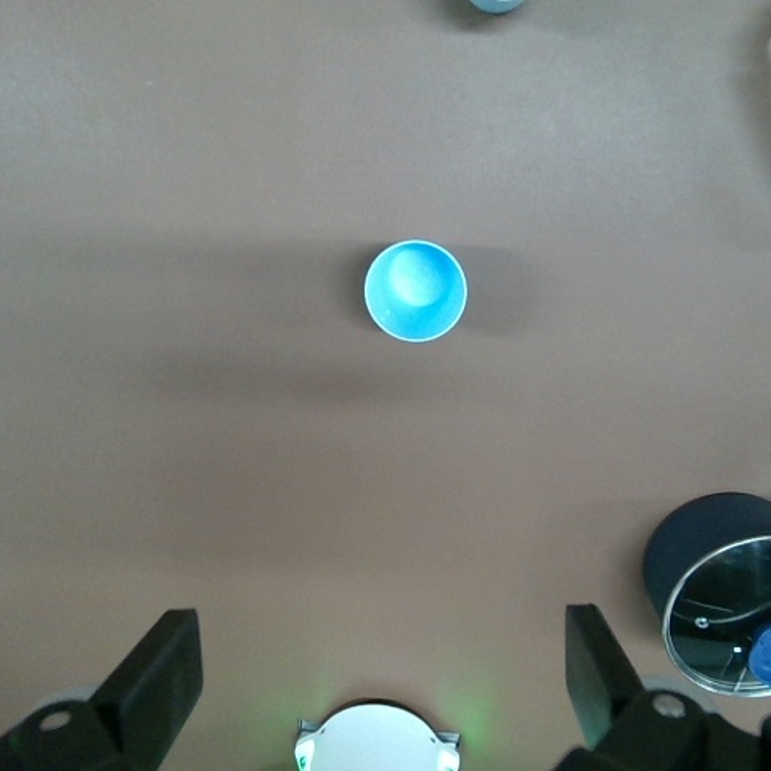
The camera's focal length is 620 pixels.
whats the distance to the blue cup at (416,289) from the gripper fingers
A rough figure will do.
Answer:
~15 inches
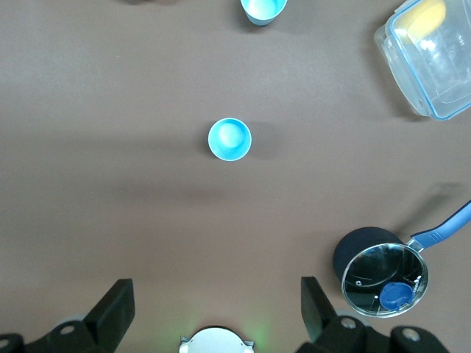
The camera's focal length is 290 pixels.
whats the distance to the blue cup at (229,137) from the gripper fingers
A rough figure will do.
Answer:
~17 inches
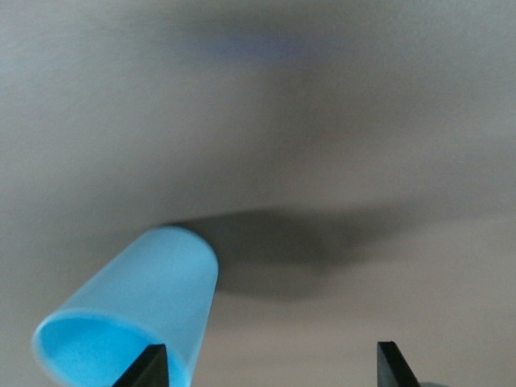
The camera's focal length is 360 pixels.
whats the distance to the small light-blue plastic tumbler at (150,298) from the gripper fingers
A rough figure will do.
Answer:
~3 inches
